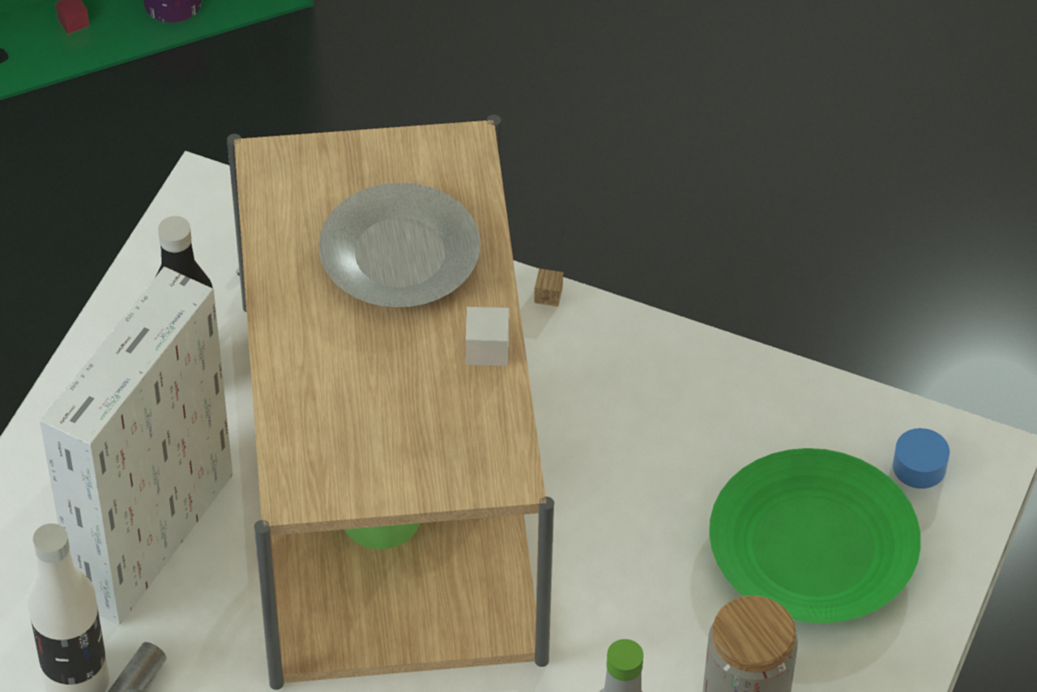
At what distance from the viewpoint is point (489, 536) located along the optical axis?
304.6 cm

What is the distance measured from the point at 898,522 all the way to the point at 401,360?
0.524 meters

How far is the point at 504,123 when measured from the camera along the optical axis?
173.29 inches

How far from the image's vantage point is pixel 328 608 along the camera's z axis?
9.826ft

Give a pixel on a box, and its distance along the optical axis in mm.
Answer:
[141, 441], 2868 mm

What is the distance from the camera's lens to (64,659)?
2878 millimetres

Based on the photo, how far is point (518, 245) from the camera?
427.0 cm

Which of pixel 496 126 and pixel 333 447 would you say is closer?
pixel 333 447

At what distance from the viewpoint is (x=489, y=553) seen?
303.5cm

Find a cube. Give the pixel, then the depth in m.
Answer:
[548,288], 3.218 m

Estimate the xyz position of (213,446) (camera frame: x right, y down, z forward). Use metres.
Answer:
(-0.287, 0.094, 3.028)

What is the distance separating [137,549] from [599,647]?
436 millimetres

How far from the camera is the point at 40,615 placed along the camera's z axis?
283.4 cm

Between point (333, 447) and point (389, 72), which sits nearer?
point (333, 447)

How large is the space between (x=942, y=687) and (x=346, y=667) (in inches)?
21.59

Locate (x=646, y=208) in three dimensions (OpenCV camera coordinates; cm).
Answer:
(17.2, -18.4, 431.1)

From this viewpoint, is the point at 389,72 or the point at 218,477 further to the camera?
the point at 389,72

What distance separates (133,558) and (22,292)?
4.307 feet

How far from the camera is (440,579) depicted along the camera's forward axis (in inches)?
118.73
